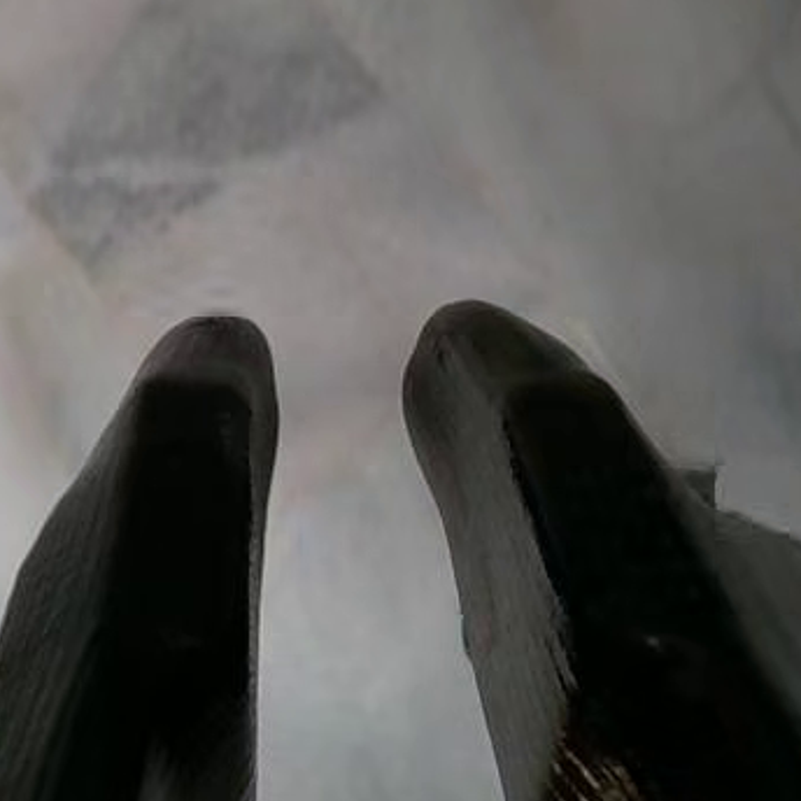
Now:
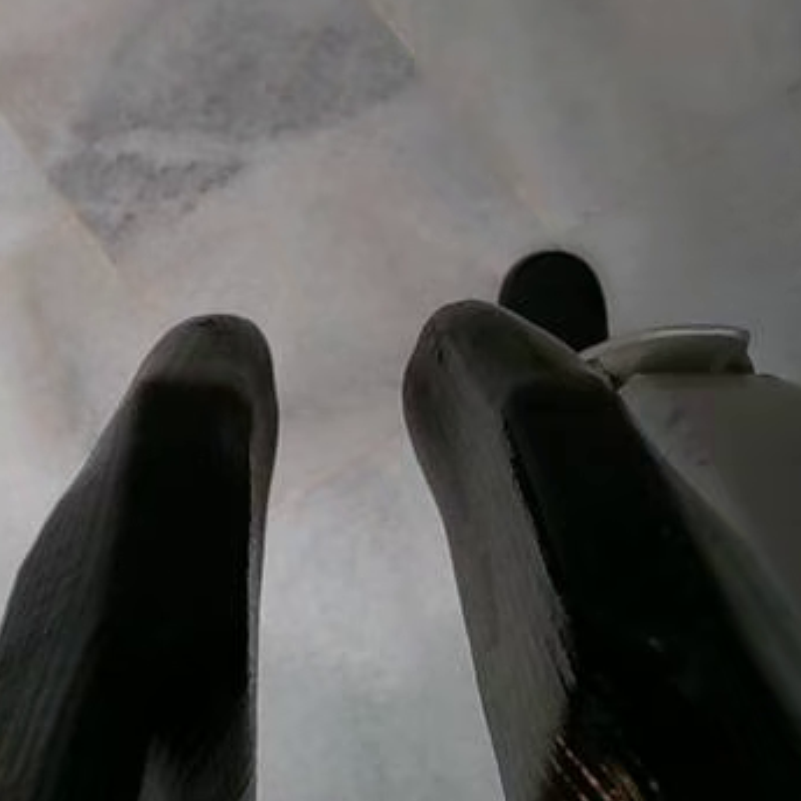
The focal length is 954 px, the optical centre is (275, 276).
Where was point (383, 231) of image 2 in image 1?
[353, 243]
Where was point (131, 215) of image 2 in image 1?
[109, 237]
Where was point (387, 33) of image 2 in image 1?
[350, 55]
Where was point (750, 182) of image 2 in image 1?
[703, 182]
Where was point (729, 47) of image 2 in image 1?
[675, 55]
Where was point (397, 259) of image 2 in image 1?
[368, 269]
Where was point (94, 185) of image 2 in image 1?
[72, 209]
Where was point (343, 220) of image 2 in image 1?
[314, 233]
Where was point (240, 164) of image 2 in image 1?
[214, 184]
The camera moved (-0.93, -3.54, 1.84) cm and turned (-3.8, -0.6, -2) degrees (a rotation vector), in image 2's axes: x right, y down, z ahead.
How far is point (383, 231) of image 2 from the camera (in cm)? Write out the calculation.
Match in image 1: (353, 243)
Lens distortion: small
With the camera's turn undone = (353, 243) rotated by (3.8, 0.6, 2) degrees = (366, 182)
Disparity in y = 182 − 231 = -49 px
Pixels from centre = 182 − 276 = -94 px
Depth = (focal length × move down − pixels from centre × move ahead) ÷ disparity = (954 × (-3.54) − (-94) × 1.84) ÷ (-49) = (-3377.16 − (-172.96)) ÷ (-49) = -3204.2 ÷ (-49) = 65.4 cm
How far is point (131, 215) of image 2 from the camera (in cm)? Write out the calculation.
Match in image 1: (109, 237)
Lens distortion: small
With the camera's turn undone = (109, 237) rotated by (3.8, 0.6, 2) degrees = (121, 168)
Disparity in y = 168 − 215 = -47 px
Pixels from centre = 168 − 276 = -108 px
Depth = (focal length × move down − pixels from centre × move ahead) ÷ disparity = (954 × (-3.54) − (-108) × 1.84) ÷ (-47) = (-3377.16 − (-198.72)) ÷ (-47) = -3178.44 ÷ (-47) = 67.6 cm
